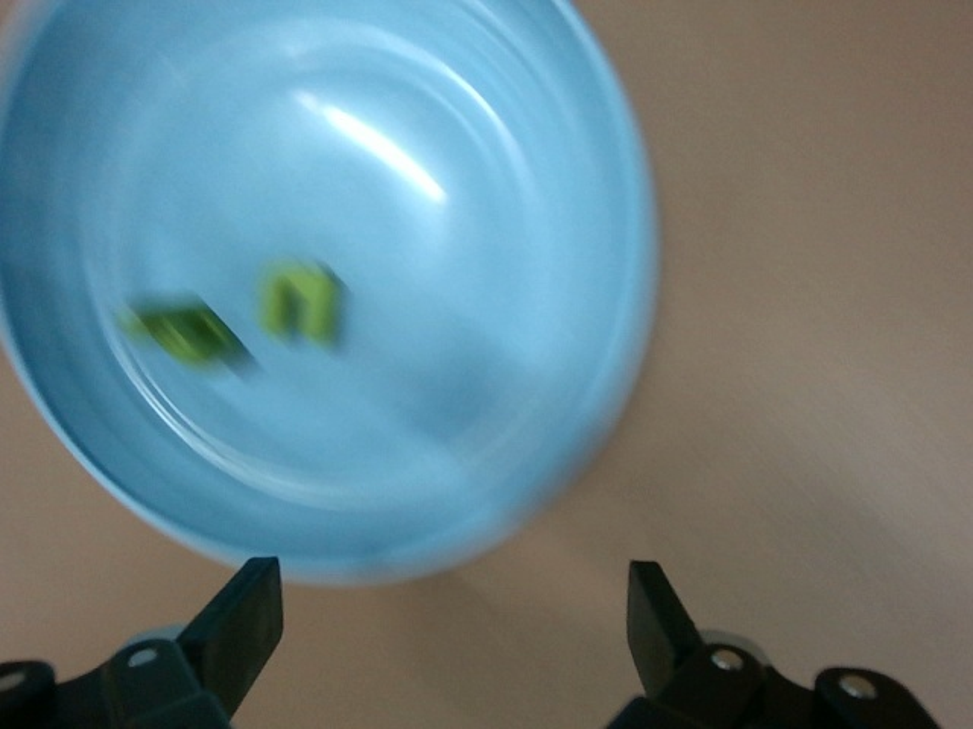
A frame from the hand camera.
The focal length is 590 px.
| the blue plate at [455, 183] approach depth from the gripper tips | 25 mm |
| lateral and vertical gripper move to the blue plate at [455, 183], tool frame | left 1 mm / up 118 mm |
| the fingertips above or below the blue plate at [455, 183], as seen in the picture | below |
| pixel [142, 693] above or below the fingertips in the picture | below |
